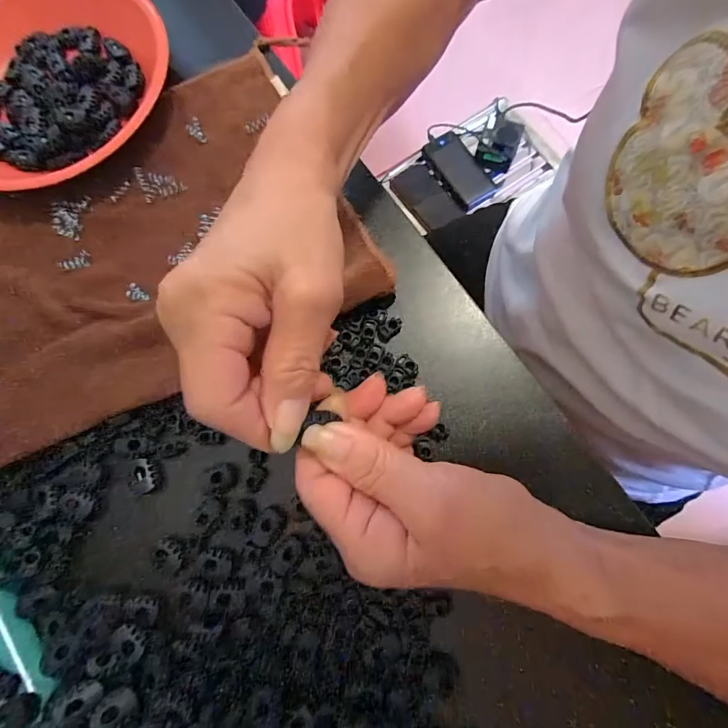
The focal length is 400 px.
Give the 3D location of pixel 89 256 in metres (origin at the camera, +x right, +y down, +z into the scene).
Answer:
(-0.196, -0.077, 0.289)

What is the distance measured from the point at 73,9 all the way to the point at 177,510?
40.2cm

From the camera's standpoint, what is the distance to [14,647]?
22.5 centimetres

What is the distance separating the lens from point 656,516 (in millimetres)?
417

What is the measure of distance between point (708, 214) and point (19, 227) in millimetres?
424

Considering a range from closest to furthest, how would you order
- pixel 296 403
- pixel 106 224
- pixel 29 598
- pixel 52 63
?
pixel 296 403
pixel 29 598
pixel 106 224
pixel 52 63

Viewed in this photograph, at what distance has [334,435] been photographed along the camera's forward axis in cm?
17.2

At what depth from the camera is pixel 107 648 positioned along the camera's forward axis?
220 millimetres

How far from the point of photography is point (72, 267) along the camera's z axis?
0.29 meters

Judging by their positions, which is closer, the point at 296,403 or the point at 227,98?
the point at 296,403

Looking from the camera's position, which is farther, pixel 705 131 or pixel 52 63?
pixel 52 63

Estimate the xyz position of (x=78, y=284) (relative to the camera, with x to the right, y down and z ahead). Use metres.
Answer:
(-0.200, -0.055, 0.282)

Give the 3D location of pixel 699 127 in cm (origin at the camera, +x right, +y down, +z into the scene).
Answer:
(13.9, -9.8, 16.7)

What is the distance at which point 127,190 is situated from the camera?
0.980ft

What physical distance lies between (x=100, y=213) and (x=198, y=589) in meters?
0.27

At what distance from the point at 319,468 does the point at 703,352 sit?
0.20m

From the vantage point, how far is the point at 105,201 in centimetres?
29.8

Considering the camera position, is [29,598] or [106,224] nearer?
[29,598]

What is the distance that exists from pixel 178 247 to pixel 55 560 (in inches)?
8.29

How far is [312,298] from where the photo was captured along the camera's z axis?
0.15 meters

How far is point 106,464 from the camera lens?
25.2 cm

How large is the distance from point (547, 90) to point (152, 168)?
0.83 m

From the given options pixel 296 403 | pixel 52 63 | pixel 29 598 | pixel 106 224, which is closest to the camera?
pixel 296 403
